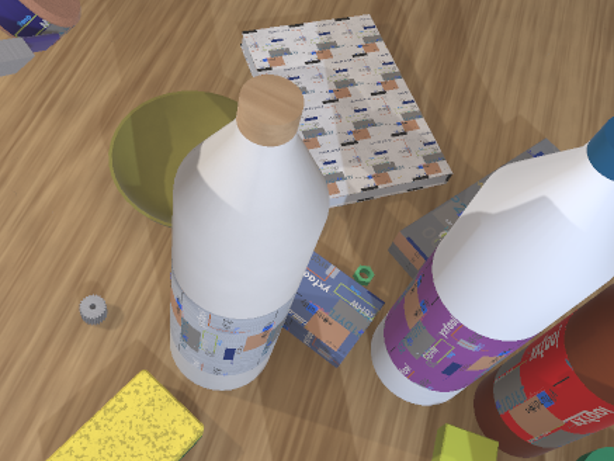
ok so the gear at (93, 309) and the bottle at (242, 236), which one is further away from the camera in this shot the gear
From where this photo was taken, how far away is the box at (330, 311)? 57.2cm
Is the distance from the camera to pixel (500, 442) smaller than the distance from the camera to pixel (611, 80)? yes
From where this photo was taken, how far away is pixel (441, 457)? 53.4cm
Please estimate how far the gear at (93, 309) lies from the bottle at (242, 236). 25.9cm
